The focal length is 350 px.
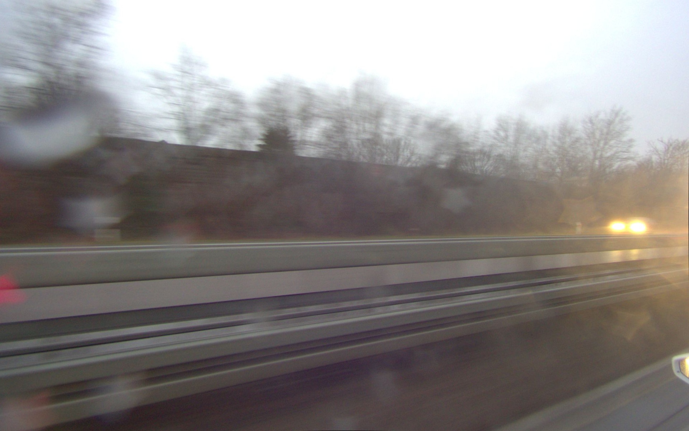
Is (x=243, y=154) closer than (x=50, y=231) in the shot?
No

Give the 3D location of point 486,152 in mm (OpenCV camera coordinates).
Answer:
(13549, -6135, 34406)

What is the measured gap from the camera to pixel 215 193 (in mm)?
20261

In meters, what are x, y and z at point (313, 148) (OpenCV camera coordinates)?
(-2.11, -4.16, 21.85)

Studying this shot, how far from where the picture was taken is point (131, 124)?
16.6 metres

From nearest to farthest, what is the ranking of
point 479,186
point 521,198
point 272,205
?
point 272,205 → point 521,198 → point 479,186

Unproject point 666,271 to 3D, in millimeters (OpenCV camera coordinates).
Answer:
(5001, 802, 5526)

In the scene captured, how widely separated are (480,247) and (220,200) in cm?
1972

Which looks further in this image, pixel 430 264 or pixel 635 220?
pixel 635 220

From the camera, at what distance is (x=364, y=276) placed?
2.95 metres

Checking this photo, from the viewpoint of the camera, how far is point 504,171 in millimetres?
36580

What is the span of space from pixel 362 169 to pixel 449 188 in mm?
8246

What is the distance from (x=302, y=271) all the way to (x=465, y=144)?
27.7 metres

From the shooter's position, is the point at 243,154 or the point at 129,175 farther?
the point at 243,154

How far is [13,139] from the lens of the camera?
1541 cm

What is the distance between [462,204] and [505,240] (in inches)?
1089

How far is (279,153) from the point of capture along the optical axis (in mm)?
23108

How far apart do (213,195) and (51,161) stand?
7.77 metres

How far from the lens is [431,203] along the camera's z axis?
25.4 m

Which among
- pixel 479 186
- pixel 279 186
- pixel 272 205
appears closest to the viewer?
pixel 272 205

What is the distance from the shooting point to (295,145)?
2022cm

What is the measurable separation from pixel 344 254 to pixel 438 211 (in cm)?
2419

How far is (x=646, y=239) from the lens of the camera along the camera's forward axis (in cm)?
565
